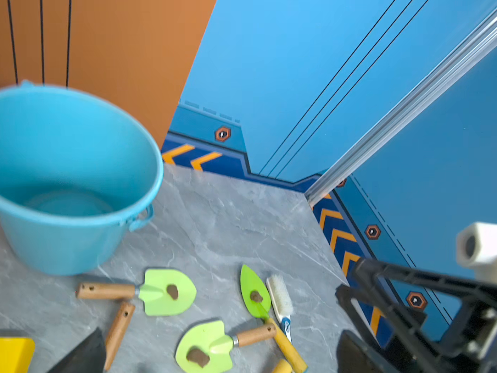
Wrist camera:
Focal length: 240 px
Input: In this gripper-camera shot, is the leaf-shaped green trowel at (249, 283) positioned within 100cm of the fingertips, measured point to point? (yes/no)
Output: Yes.
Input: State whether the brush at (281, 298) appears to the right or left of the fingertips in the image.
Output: right
